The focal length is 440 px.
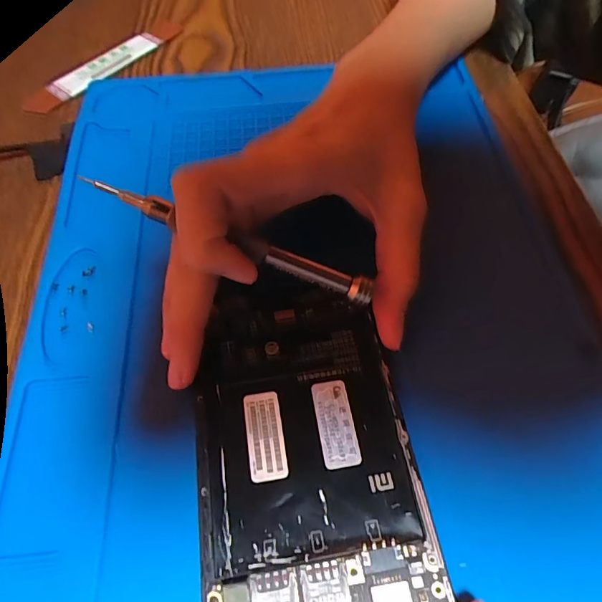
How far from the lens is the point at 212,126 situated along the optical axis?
0.246m

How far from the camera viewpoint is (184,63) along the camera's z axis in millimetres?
284

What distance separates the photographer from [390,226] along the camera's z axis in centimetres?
17.2

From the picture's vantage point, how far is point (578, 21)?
0.279 meters

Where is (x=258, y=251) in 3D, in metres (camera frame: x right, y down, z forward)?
(-0.015, -0.017, 0.152)

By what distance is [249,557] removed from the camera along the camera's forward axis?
13.6 cm

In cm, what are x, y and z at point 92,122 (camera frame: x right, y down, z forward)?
(-11.6, -10.0, 24.6)

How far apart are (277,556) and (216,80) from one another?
0.255 meters

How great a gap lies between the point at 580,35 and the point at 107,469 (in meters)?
0.363

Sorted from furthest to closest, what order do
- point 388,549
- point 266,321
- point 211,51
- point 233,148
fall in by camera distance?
point 211,51
point 233,148
point 266,321
point 388,549

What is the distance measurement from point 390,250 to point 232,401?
8.4 cm

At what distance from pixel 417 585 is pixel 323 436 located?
5.1 centimetres

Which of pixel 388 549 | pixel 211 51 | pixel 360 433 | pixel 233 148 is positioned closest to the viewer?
pixel 388 549

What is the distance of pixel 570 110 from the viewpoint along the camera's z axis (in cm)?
71.4

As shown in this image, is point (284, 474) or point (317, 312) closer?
point (284, 474)

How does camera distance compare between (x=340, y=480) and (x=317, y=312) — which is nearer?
(x=340, y=480)

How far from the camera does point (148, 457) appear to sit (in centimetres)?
15.9

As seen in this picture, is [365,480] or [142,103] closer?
[365,480]

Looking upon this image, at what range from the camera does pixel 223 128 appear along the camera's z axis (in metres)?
0.244

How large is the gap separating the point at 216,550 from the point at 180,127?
0.211m

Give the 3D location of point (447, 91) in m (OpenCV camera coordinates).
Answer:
(0.085, -0.121, 0.255)

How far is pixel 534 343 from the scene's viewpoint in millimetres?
183

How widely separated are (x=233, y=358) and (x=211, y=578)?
7.2 cm
